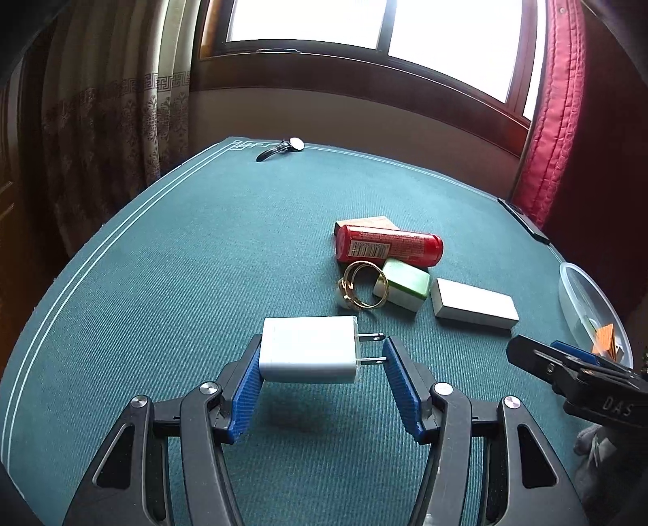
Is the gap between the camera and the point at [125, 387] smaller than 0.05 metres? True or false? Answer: False
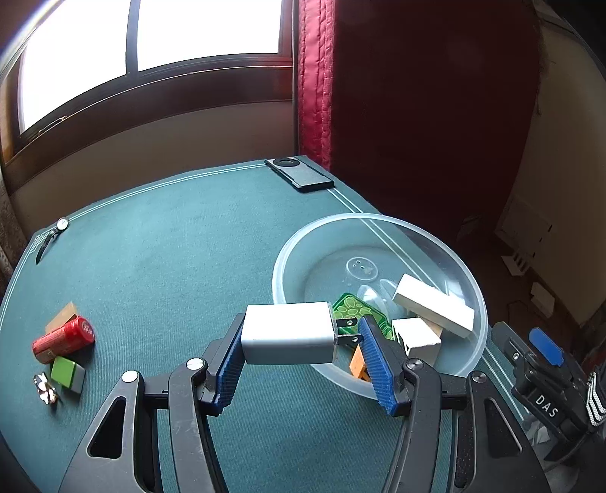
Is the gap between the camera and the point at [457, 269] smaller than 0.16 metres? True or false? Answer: False
